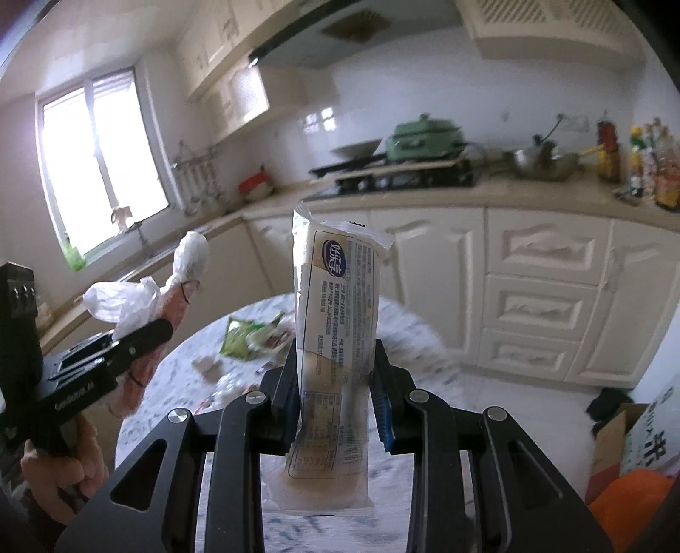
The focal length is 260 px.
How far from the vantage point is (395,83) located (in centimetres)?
101.3

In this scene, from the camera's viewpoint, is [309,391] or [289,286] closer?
[309,391]

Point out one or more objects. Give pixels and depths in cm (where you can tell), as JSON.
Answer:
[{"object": "tall snack wrapper", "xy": [340, 323], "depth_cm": 9.5}, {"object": "cardboard box", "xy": [607, 429]}]

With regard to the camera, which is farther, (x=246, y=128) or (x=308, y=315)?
(x=246, y=128)

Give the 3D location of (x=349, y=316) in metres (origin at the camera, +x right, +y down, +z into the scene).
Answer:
(0.006, 0.014, 0.097)

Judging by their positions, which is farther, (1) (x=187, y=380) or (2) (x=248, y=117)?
(2) (x=248, y=117)

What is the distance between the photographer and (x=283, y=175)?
1.80m

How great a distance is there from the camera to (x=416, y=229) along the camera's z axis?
80.6 centimetres

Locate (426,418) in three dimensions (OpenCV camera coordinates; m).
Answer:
(0.028, 0.041, 0.067)

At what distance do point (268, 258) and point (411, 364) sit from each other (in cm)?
122.9

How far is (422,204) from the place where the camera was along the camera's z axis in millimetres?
744

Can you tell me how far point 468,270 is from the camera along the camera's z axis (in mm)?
760

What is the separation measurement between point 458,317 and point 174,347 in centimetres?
129.8

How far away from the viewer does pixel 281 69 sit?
1.16 m

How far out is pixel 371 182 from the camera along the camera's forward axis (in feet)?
3.19

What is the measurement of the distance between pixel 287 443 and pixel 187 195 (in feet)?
6.25

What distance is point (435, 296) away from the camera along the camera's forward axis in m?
0.90

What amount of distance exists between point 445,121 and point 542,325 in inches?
30.93
